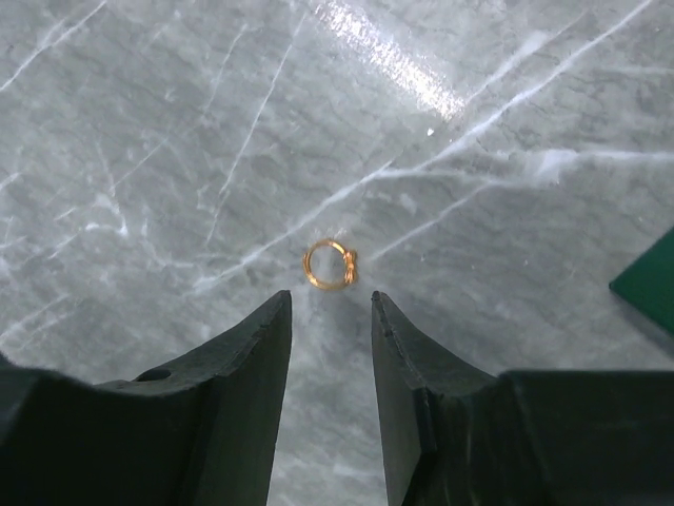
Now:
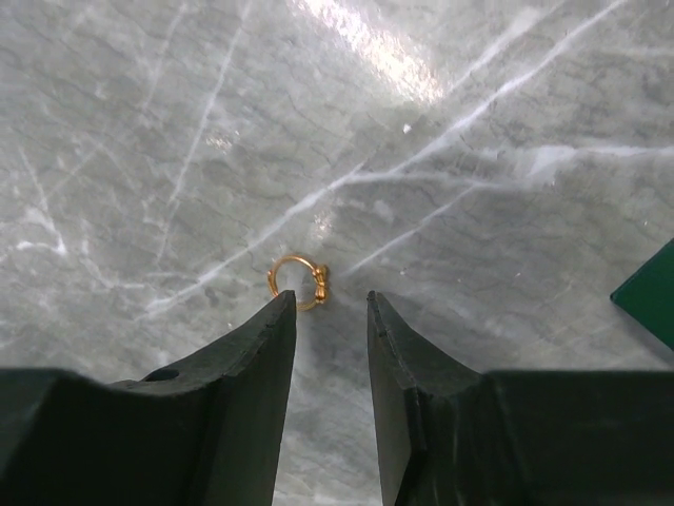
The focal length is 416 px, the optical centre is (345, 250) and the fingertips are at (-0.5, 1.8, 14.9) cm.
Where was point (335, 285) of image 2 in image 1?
[362, 268]
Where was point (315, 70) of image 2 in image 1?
[353, 80]
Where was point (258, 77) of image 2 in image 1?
[304, 86]
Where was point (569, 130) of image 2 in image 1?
[572, 136]
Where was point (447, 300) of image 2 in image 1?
[461, 285]
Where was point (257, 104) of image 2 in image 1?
[302, 109]
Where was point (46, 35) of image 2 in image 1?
[128, 48]
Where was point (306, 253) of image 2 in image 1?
[338, 239]
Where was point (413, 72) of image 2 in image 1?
[437, 84]
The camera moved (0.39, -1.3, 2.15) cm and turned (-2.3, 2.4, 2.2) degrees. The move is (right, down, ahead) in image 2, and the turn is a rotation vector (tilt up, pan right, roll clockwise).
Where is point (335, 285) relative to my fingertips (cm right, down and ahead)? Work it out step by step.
Match in image 1: (362, 268)
Lens distortion: small
Without the rotation = (362, 268) rotated by (2.3, -2.4, -2.2) degrees = (345, 251)
Disparity in y = 251 − 285 = -34 px
Pixels from centre = 251 − 250 = 1 px
Depth = (focal length × move down − pixels from centre × move ahead) ÷ disparity = (416 × (-1.3) − 1 × 2.15) ÷ (-34) = (-540.8 − 2.15) ÷ (-34) = -542.95 ÷ (-34) = 16.0 cm
Right of the camera = (x − centre x) × depth ÷ focal length = (335 − 345) × 16.0 ÷ 416 = -0.4 cm
Down from the camera = (y − centre y) × depth ÷ focal length = (285 − 250) × 16.0 ÷ 416 = 1.3 cm
Offset = (right, down, depth) − fingertips = (-0.4, 1.3, 16.0) − (-0.5, 1.8, 14.9) = (0.1, -0.5, 1.1) cm
Would closing now pinch that exact spot? maybe
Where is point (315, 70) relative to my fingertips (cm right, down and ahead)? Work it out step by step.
Match in image 1: (353, 80)
Lens distortion: small
Without the rotation = (353, 80) rotated by (2.3, -2.4, -2.2) degrees = (329, 60)
Disparity in x = 329 − 315 = 14 px
Pixels from centre = 329 − 345 = -16 px
Depth = (focal length × move right − pixels from centre × move ahead) ÷ disparity = (416 × 0.39 − (-16) × 2.15) ÷ 14 = (162.24 − (-34.4)) ÷ 14 = 196.64 ÷ 14 = 14.0 cm
Right of the camera = (x − centre x) × depth ÷ focal length = (315 − 345) × 14.0 ÷ 416 = -1.0 cm
Down from the camera = (y − centre y) × depth ÷ focal length = (70 − 250) × 14.0 ÷ 416 = -6.1 cm
Offset = (right, down, depth) − fingertips = (-1.0, -6.1, 14.0) − (-0.5, 1.8, 14.9) = (-0.5, -7.9, -0.9) cm
Would closing now pinch that exact spot? no
